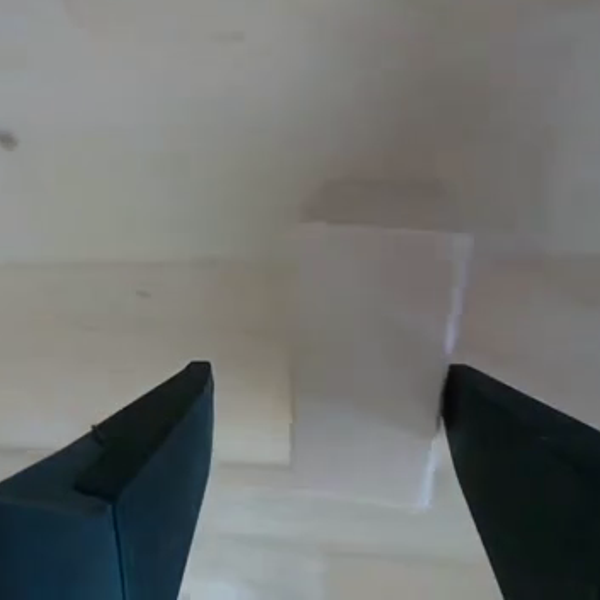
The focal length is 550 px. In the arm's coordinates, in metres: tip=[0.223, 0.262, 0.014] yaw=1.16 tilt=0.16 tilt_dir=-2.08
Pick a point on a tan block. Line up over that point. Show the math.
Tan block: pixel (371, 356)
Going straight down, the gripper lands at: (327, 393)
Gap right in the picture ≈ 0.009 m
Gap up in the picture ≈ 0.009 m
Picture right, in the arm's axes = (cos(yaw), sin(yaw)) = (cos(1.16), sin(1.16)) = (0.399, 0.917)
Picture up, in the arm's axes = (-sin(yaw), cos(yaw)) = (-0.917, 0.399)
Move = gap right * picture right + gap up * picture up = 0.009 * (0.399, 0.917) + 0.009 * (-0.917, 0.399) = (-0.005, 0.012) m
Goal = tip + move = (0.223, 0.262) + (-0.005, 0.012) = (0.218, 0.274) m
Length of the move = sqrt((-0.005)^2 + 0.012^2) = 0.013 m
Lined up to begin with (within 0.02 m)? 0.013 < 0.02, so yes
